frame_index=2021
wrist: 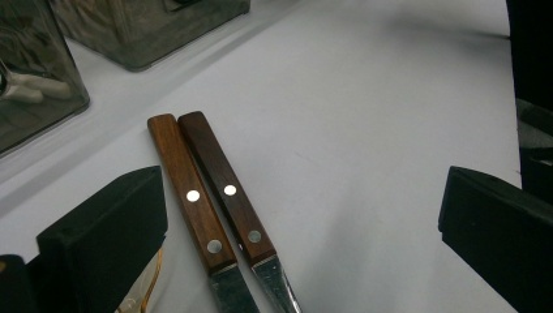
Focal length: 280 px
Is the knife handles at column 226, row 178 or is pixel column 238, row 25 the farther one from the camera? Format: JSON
{"result": "pixel column 238, row 25"}
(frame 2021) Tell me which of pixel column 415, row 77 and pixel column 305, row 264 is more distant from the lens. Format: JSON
{"result": "pixel column 415, row 77"}
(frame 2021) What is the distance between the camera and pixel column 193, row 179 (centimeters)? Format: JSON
{"result_cm": 14.2}
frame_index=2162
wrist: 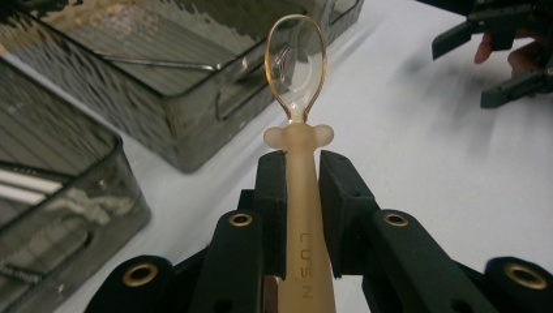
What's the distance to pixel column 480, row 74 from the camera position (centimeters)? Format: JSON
{"result_cm": 34.8}
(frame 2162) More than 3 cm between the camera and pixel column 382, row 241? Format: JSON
{"result": true}
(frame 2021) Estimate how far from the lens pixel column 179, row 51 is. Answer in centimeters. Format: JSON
{"result_cm": 22.8}
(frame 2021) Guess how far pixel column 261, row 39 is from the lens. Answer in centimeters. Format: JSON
{"result_cm": 25.7}
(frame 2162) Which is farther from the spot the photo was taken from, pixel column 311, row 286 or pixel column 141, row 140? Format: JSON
{"result": "pixel column 141, row 140"}
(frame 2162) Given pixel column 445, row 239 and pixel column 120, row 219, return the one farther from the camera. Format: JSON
{"result": "pixel column 445, row 239"}
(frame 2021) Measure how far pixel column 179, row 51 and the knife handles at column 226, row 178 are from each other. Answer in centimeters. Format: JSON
{"result_cm": 13.7}
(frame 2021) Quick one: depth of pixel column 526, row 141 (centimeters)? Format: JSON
{"result_cm": 116.0}
